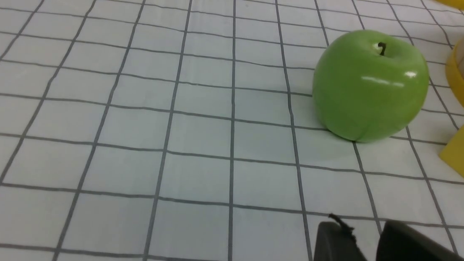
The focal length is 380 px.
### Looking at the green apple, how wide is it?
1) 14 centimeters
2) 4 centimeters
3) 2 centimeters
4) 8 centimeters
4

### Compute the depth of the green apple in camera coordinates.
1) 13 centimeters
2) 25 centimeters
2

